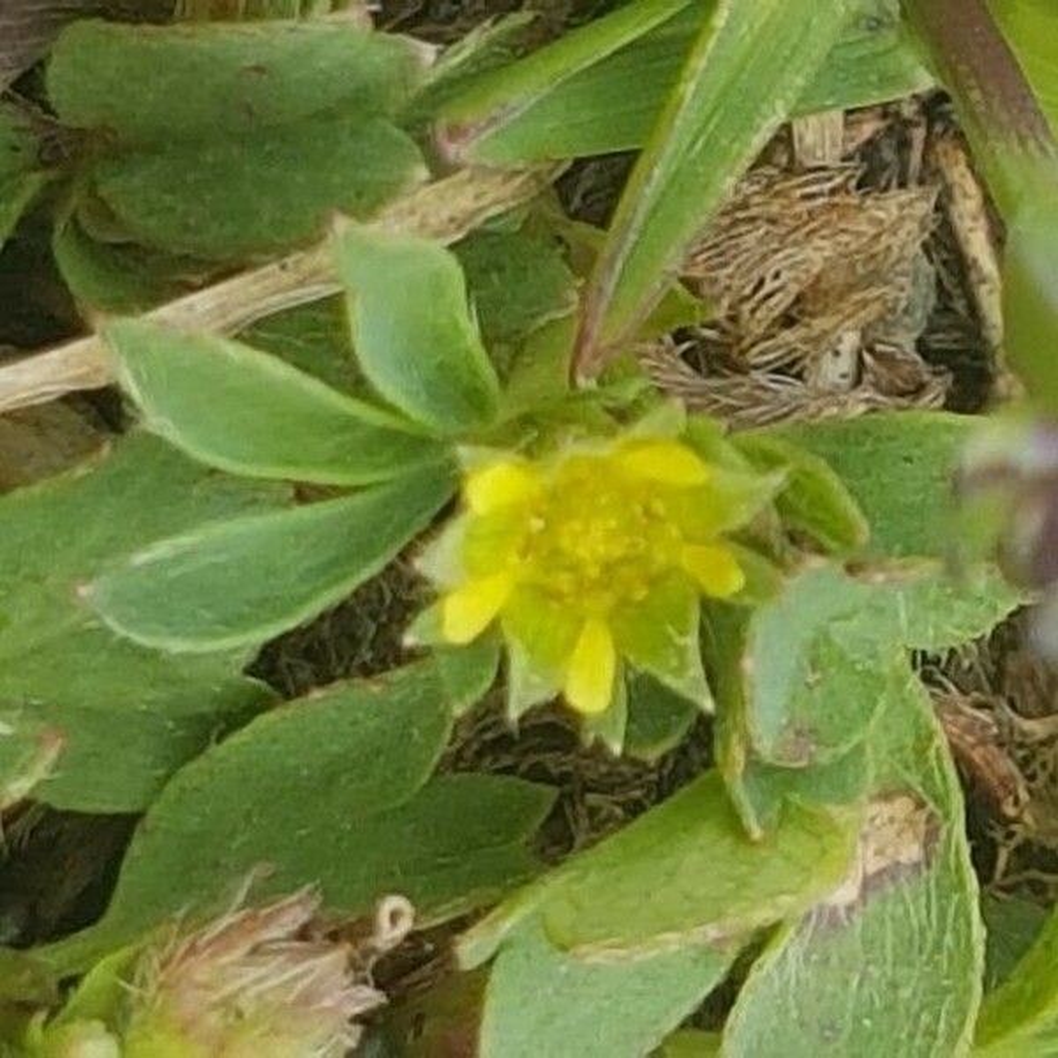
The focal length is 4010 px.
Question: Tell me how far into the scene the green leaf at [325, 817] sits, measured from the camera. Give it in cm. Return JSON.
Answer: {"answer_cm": 9.8}

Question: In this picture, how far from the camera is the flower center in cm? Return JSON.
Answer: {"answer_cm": 9.2}

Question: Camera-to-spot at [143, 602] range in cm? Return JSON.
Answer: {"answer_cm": 9.0}

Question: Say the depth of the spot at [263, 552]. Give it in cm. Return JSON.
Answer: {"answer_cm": 9.1}

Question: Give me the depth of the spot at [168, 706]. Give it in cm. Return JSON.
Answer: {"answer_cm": 9.8}

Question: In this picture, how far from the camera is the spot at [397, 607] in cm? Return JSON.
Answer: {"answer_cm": 10.3}

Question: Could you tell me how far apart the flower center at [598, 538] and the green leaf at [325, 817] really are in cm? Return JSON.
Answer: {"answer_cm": 1.1}

